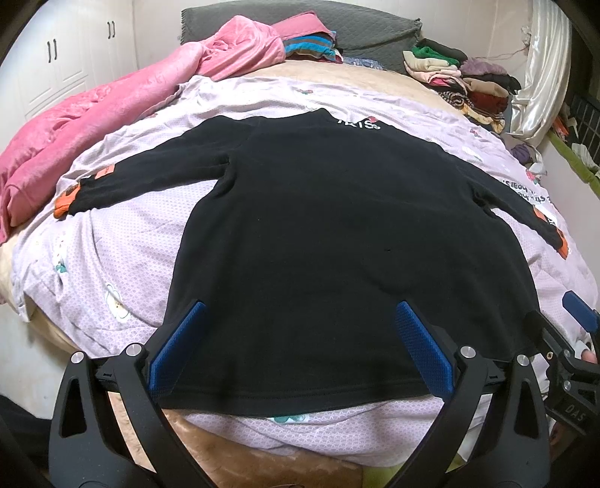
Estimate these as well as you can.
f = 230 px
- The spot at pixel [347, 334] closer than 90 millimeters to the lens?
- no
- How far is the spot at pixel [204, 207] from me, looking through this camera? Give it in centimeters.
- 20.9 centimeters
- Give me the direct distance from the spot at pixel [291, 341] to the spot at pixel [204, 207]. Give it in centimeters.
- 14.5 centimeters
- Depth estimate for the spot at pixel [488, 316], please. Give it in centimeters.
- 16.3 centimeters
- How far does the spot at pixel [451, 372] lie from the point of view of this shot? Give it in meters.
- 0.056 meters
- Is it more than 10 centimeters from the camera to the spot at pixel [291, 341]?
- yes
